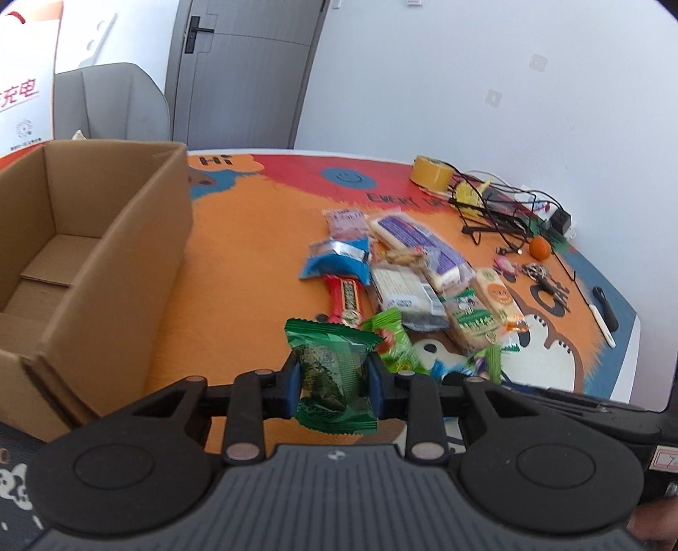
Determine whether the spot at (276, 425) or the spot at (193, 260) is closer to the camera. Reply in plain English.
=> It's the spot at (276, 425).
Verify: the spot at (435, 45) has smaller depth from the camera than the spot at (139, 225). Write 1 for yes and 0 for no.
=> 0
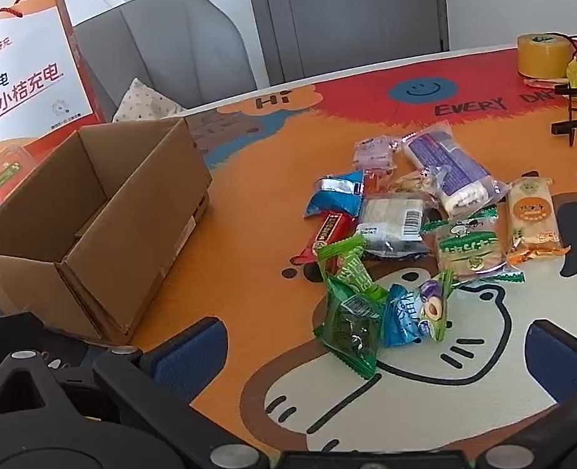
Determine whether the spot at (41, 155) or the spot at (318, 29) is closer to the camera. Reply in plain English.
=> It's the spot at (41, 155).
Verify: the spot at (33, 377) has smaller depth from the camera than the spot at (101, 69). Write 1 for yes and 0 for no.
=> 1
